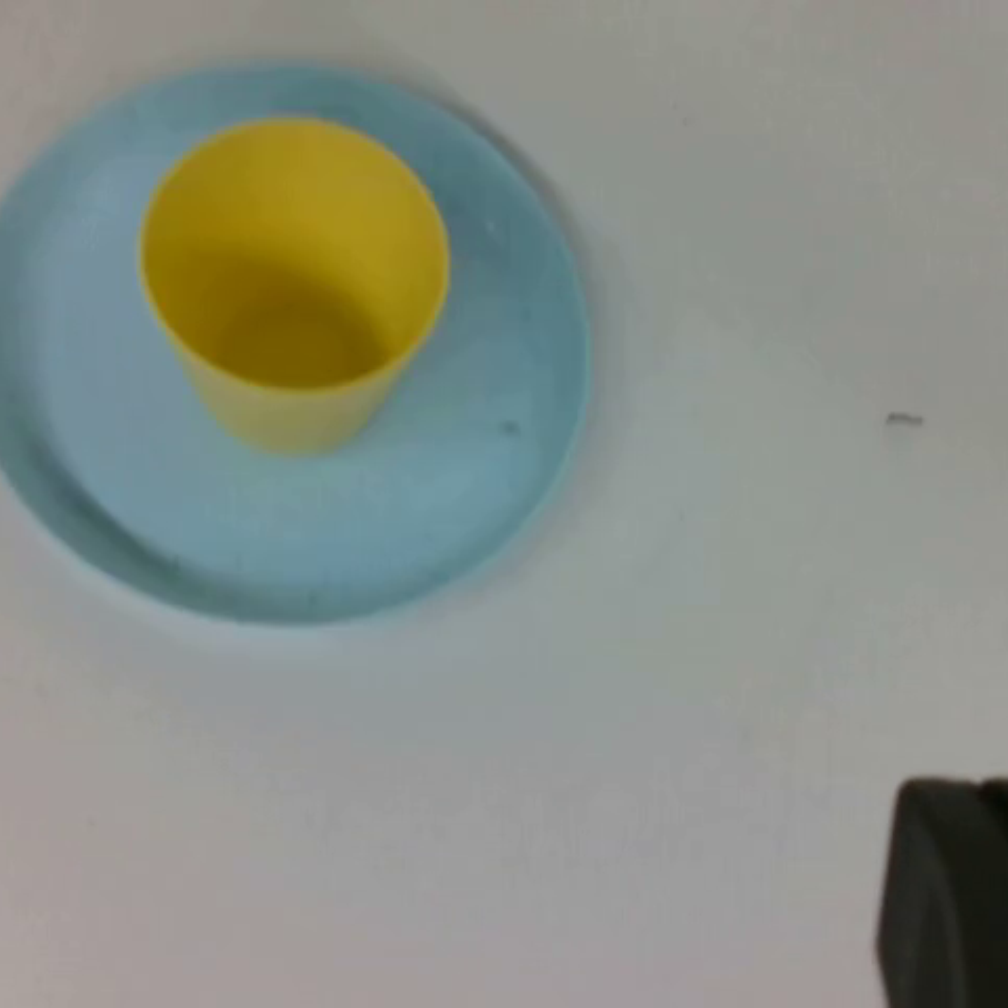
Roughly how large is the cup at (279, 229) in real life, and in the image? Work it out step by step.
Actual span ≈ 8.9 cm
Edge pixels: (228, 131), (374, 410)
Span in pixels = √((374 − 228)² + (410 − 131)²) = 315 px
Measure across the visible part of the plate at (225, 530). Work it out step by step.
Actual span ≈ 19.5 cm
Edge pixels: (277, 66), (277, 622)
Span in pixels = 622 − 66 = 556 px
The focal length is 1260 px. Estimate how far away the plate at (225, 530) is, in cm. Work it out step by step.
Distance from the camera = focal length × actual span / span in pixels = 1260 × 19.5 / 556 = 44.2 cm
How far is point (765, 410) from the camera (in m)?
0.453
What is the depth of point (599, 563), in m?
0.426
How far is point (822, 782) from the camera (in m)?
0.417
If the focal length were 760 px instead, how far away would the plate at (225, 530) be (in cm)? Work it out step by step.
Distance from the camera = focal length × actual span / span in pixels = 760 × 19.5 / 556 = 26.7 cm
